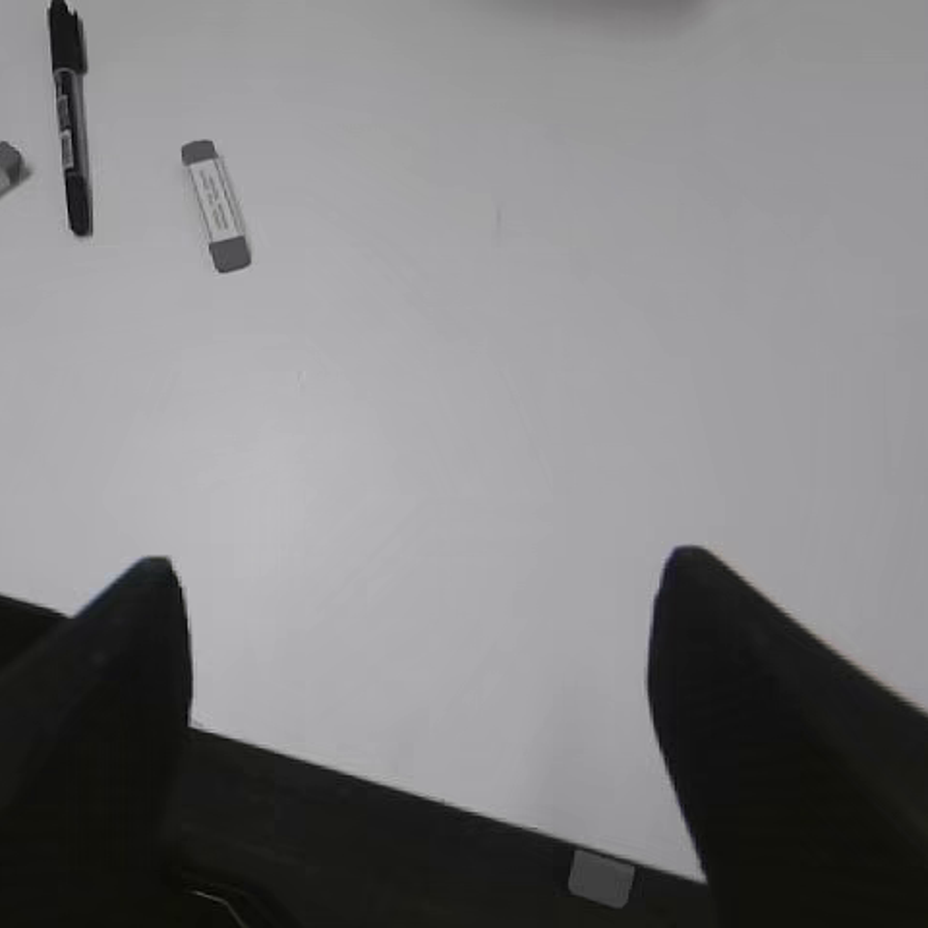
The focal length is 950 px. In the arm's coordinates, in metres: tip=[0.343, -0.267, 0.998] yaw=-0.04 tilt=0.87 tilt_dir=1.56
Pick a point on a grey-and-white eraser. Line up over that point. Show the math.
Grey-and-white eraser: pixel (217, 198)
Going straight down, the gripper lands at: (436, 784)
Gap right in the image ≈ -0.089 m
Gap up in the image ≈ 0.237 m
Image right, in the arm's axes = (cos(yaw), sin(yaw)) = (cos(-0.04), sin(-0.04)) = (0.999, -0.040)
Image up, in the arm's axes = (-sin(yaw), cos(yaw)) = (0.040, 0.999)
Move = gap right × image right + gap up × image up = -0.089 × (0.999, -0.040) + 0.237 × (0.040, 0.999) = (-0.079, 0.240) m
New position = tip + move = (0.343, -0.267) + (-0.079, 0.240) = (0.264, -0.027) m
Distance to move = √((-0.079)² + 0.240²) = 0.253 m
Lined up to begin with (within 0.02 m)? 0.253 ≥ 0.02, so no
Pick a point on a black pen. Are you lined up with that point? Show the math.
Black pen: pixel (70, 130)
Going straight down, the gripper lands at: (436, 784)
Gap right in the image ≈ -0.157 m
Gap up in the image ≈ 0.276 m
Image right, in the arm's axes = (cos(yaw), sin(yaw)) = (cos(-0.04), sin(-0.04)) = (0.999, -0.040)
Image up, in the arm's axes = (-sin(yaw), cos(yaw)) = (0.040, 0.999)
Move = gap right × image right + gap up × image up = -0.157 × (0.999, -0.040) + 0.276 × (0.040, 0.999) = (-0.146, 0.282) m
New position = tip + move = (0.343, -0.267) + (-0.146, 0.282) = (0.197, 0.015) m
Distance to move = √((-0.146)² + 0.282²) = 0.318 m
Lined up (within 0.02 m)? 0.318 ≥ 0.02, so no
